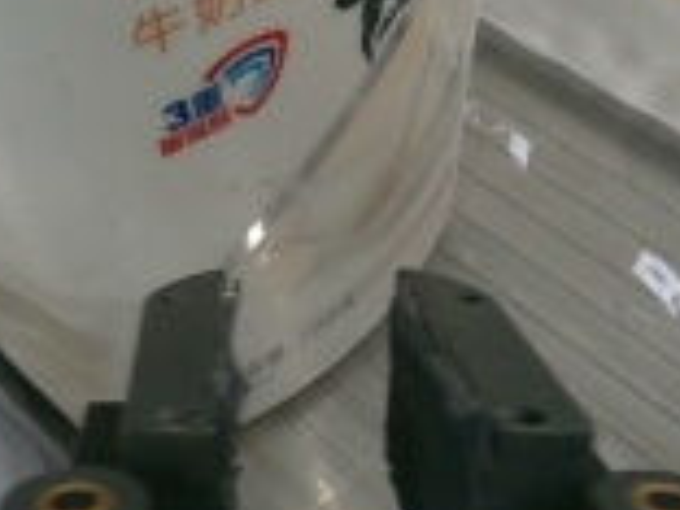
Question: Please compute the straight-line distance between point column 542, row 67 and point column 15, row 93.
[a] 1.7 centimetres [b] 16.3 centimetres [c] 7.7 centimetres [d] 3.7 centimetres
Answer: [b]

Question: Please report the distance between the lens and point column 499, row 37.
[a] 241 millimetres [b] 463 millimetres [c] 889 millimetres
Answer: [a]

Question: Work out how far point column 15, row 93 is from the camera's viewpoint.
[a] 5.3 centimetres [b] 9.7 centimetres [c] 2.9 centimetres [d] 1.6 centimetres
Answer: [b]

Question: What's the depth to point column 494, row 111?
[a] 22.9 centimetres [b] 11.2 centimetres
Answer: [a]

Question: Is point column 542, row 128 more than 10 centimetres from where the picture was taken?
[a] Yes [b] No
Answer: [a]

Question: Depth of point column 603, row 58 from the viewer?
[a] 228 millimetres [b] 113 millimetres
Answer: [a]

